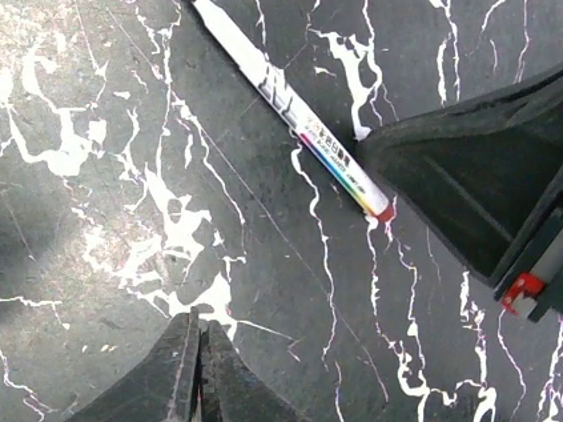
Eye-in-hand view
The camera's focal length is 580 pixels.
Depth to the point at (555, 341), please. No need to be exact. Tell me briefly.
=> It's 388 mm away.
Say which is more distant from the camera: the point at (442, 289) or the point at (349, 205). Tell me briefly.
=> The point at (442, 289) is deeper.
quick q: the point at (187, 147) farther from cam than the point at (349, 115)? (Y/N)
=> N
I'd like to know the distance between the point at (349, 115) and the point at (479, 20). No need to be exact. Tell me briefly.
=> Just about 91 mm.
How far away does the point at (479, 20) sit from the point where this was shot? No need to be exact. Tell me briefly.
=> 297 mm from the camera.
Guess how far the point at (382, 350) is from the lens. No need to be exact. Tell me briefly.
=> That's 294 mm.
